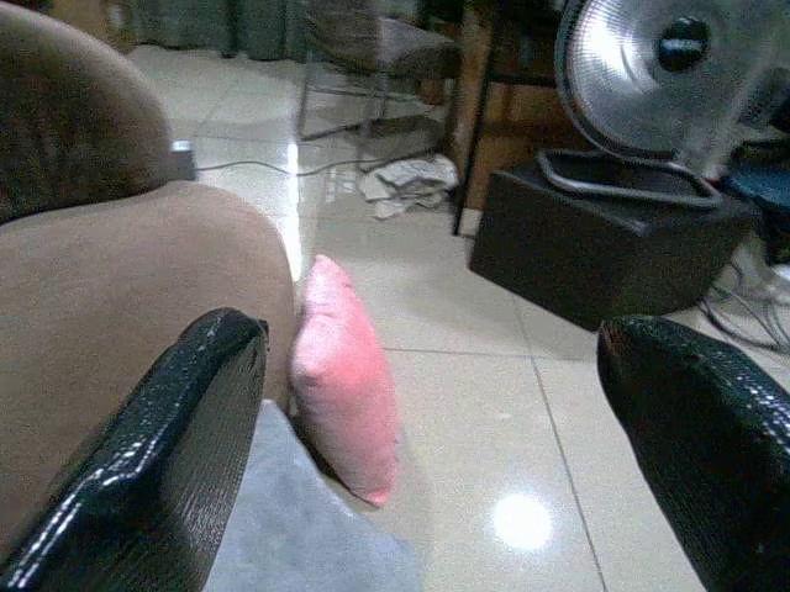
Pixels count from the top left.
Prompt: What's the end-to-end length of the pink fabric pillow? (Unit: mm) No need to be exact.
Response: 401

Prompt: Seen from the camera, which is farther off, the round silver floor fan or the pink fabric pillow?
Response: round silver floor fan

